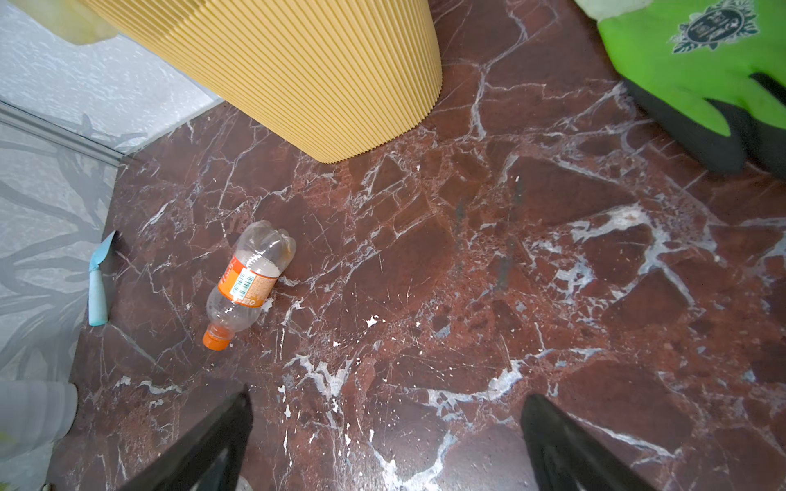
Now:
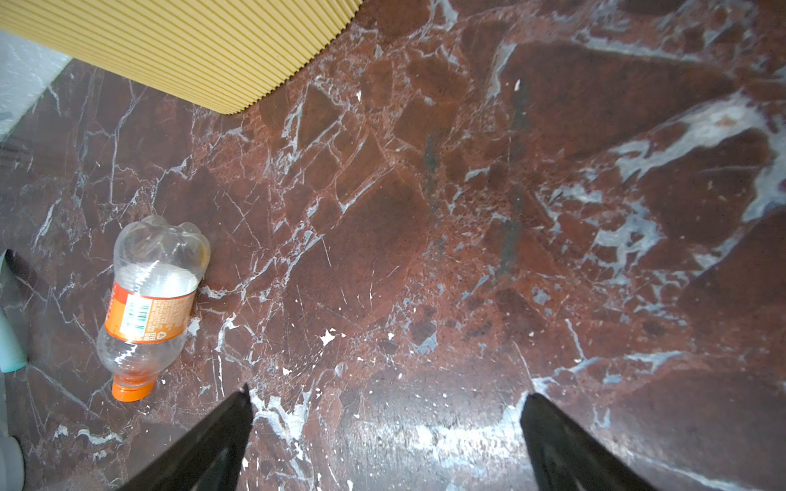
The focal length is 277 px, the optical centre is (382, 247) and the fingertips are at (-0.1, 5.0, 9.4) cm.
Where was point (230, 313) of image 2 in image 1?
[299, 297]
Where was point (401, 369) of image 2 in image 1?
[422, 347]
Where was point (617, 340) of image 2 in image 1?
[565, 338]
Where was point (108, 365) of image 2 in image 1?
[212, 317]
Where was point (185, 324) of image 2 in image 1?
[264, 300]
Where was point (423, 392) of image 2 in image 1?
[435, 365]
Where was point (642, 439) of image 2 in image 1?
[576, 405]
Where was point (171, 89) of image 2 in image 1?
[289, 139]
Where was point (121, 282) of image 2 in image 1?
[240, 258]
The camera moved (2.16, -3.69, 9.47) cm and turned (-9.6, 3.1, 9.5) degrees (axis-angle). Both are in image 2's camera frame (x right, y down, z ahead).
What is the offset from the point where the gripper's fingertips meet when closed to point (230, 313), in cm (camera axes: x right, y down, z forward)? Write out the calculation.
Match in image 1: (299, 297)
Lens distortion: small
Corrected for the turn = (299, 297) rotated by (9.6, -3.1, -9.5) degrees = (290, 265)
Shift in x = 290 - 230 = 60 px
Pixels from centre = 290 - 382 = -92 px
Depth = (focal length * move right - pixels from centre * move ahead) / shift = (277 * 2.16 - (-92) * 9.47) / 60 = (598.32 - (-871.24)) / 60 = 1469.56 / 60 = 24.5 cm
Right of the camera: about -13.5 cm
Down from the camera: about 5.4 cm
From the fingertips = (right, down, depth) - fingertips = (-13.5, 5.4, 24.5) - (-0.1, 5.0, 9.4) = (-13.4, 0.4, 15.1) cm
Would the fingertips close on that exact spot? no
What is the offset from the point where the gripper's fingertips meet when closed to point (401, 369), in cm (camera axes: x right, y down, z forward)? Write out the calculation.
Match in image 1: (422, 347)
Lens distortion: small
Corrected for the turn = (422, 347) rotated by (9.6, -3.1, -9.5) degrees = (417, 291)
Shift in y = 291 - 369 = -78 px
Pixels from centre = 291 - 247 = 44 px
Depth = (focal length * move down - pixels from centre * move ahead) / shift = (277 * (-3.69) - 44 * 9.47) / (-78) = (-1022.13 - 416.68) / (-78) = -1438.81 / (-78) = 18.4 cm
Right of the camera: about 1.2 cm
Down from the camera: about 7.6 cm
From the fingertips = (right, down, depth) - fingertips = (1.2, 7.6, 18.4) - (-0.1, 5.0, 9.4) = (1.3, 2.6, 9.0) cm
Would the fingertips close on that exact spot? no
